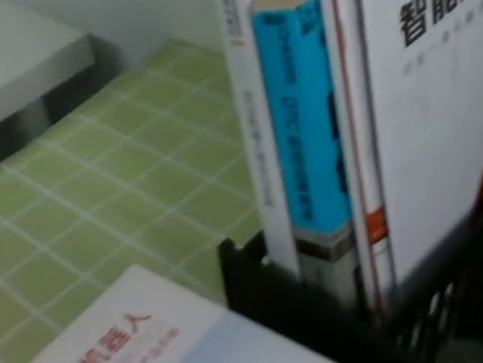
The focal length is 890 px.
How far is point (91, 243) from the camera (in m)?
0.596
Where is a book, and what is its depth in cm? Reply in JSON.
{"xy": [288, 15], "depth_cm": 33.4}
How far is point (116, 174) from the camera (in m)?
0.652
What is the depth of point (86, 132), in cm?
70.0
